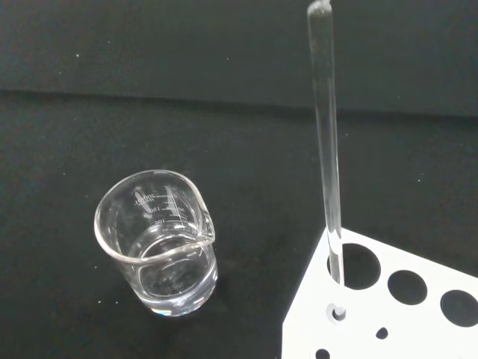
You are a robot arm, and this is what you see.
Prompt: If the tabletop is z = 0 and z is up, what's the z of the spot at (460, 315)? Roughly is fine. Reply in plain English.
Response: Its height is 0.08 m.

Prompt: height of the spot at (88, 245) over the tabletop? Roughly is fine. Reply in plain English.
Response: Its height is 0.00 m.

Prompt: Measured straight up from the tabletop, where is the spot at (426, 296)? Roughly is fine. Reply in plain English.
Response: It's 0.09 m up.

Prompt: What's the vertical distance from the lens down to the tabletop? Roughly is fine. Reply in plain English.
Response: It's 0.34 m up.

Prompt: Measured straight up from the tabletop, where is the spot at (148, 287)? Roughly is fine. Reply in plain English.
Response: It's 0.05 m up.

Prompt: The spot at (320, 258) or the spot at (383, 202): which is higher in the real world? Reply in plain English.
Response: The spot at (320, 258) is higher.

